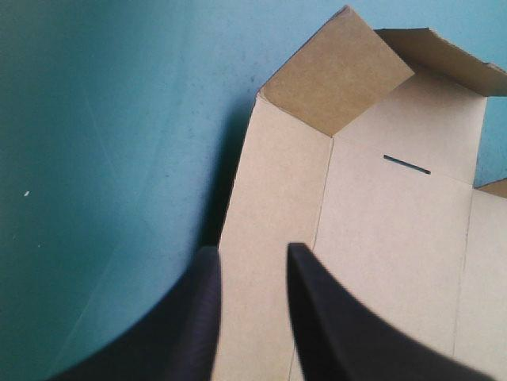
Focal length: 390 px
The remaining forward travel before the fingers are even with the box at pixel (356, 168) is 20 cm.
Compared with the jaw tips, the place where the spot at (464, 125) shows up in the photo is higher.
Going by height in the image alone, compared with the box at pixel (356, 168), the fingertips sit lower.
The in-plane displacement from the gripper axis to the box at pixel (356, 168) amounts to 9 cm to the right and 4 cm down.
